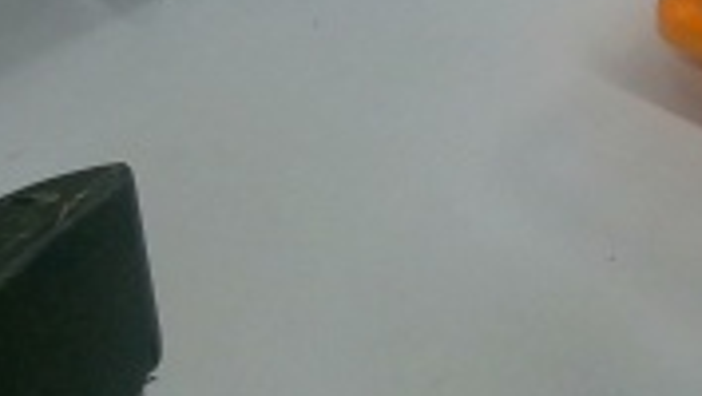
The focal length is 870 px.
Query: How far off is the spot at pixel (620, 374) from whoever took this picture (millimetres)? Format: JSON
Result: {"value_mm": 189}
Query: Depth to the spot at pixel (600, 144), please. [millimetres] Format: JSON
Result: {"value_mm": 238}
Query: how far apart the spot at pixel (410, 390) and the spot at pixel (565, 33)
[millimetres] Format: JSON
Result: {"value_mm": 135}
